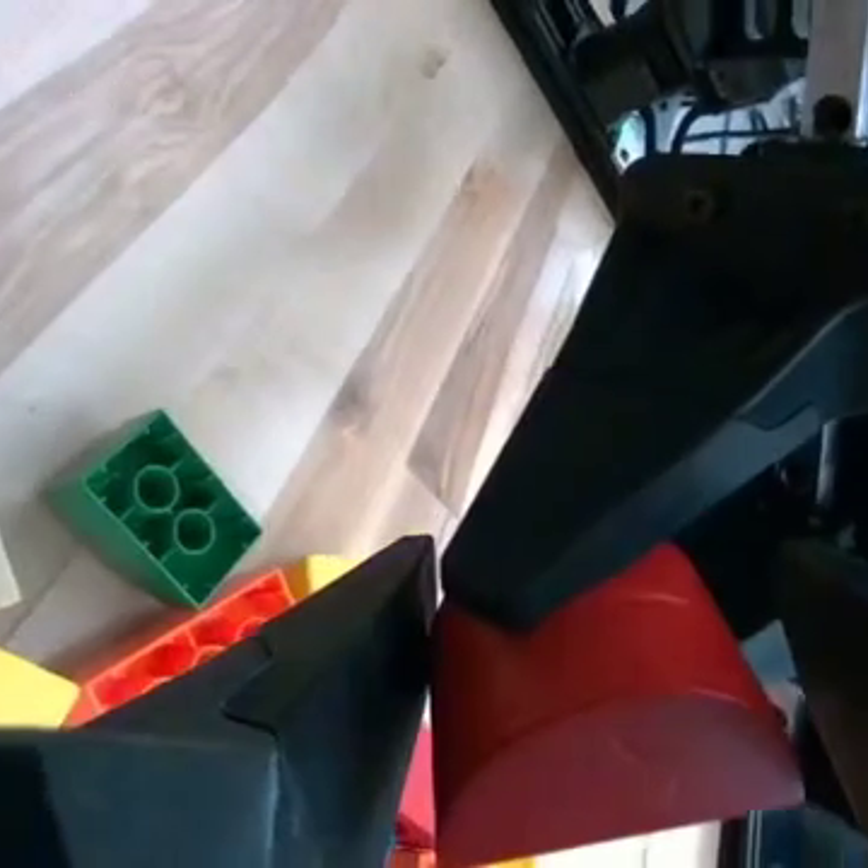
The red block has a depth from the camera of 0.075 m.
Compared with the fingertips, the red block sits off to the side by 0.006 m left.
